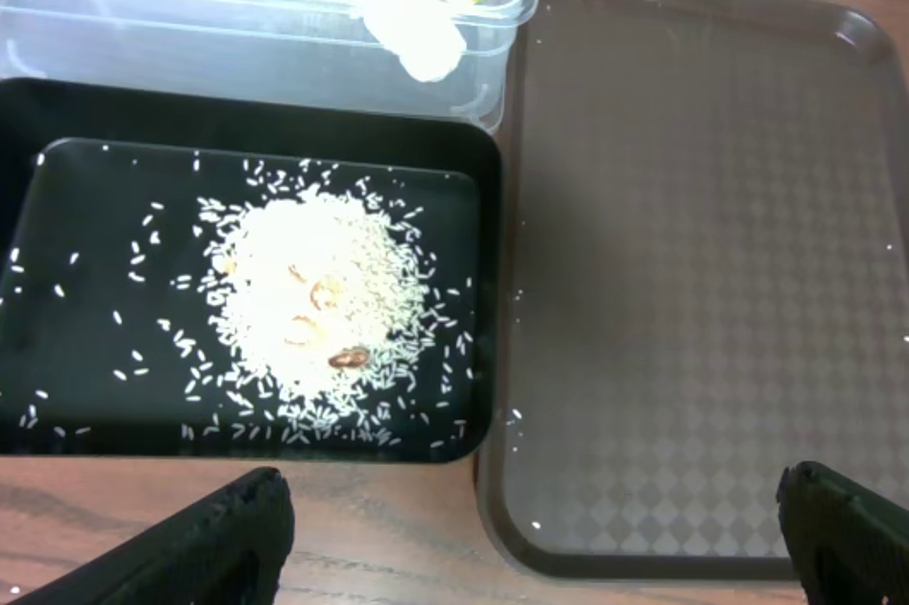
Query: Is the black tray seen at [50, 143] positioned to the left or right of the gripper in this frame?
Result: left
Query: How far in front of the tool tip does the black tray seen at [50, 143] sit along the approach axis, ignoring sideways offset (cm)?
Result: 25.0
